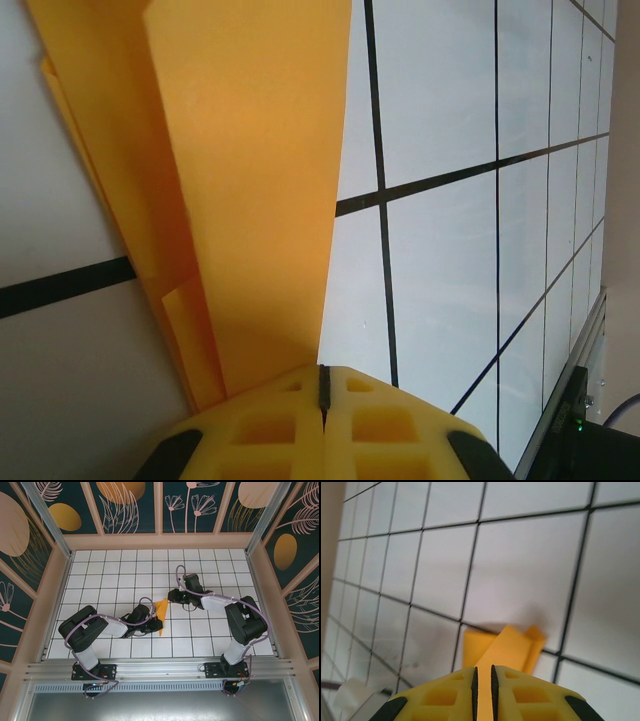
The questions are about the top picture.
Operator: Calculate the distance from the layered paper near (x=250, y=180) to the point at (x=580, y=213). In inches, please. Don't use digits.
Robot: fifteen inches
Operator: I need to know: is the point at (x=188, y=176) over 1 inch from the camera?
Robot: yes
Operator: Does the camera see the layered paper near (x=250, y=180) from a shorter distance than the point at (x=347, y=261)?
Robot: yes
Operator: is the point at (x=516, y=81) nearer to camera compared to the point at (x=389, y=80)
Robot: no
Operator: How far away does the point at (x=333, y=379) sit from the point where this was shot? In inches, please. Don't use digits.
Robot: three inches
